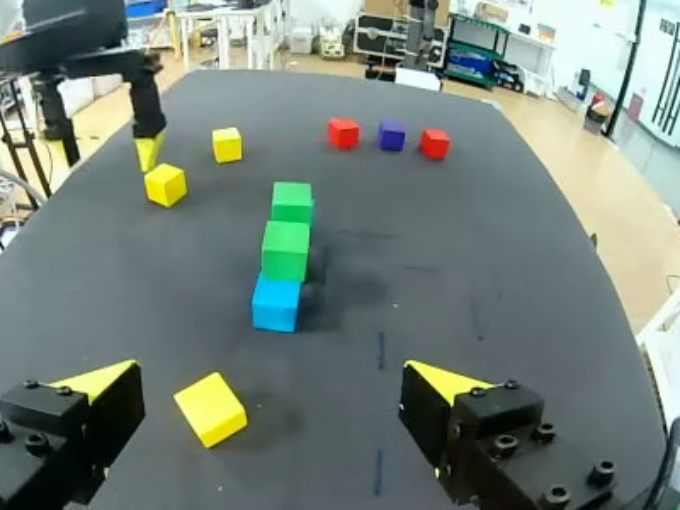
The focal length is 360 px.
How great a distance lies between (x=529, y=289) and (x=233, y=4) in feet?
7.421

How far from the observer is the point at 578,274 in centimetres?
34.3

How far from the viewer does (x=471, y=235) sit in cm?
36.2

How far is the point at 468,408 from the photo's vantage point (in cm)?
7.3

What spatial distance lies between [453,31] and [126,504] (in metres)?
4.674

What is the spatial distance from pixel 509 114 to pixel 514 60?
1.612 m

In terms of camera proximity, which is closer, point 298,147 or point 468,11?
point 298,147

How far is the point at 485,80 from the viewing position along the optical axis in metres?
3.500

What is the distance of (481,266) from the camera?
1.088 ft

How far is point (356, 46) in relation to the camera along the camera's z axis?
3.219 m

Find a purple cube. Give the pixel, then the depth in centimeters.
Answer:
(391,135), 45.4 centimeters

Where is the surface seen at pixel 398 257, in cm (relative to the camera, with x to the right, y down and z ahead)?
(5.3, 0.2, 32.5)

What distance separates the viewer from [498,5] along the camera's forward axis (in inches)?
136.04

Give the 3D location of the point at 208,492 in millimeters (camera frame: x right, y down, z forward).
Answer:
(-70, 139, 164)

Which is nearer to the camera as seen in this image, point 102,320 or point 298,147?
point 102,320

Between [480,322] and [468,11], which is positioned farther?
[468,11]

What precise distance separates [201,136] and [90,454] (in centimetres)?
45.9

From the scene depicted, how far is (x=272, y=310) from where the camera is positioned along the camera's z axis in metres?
0.237
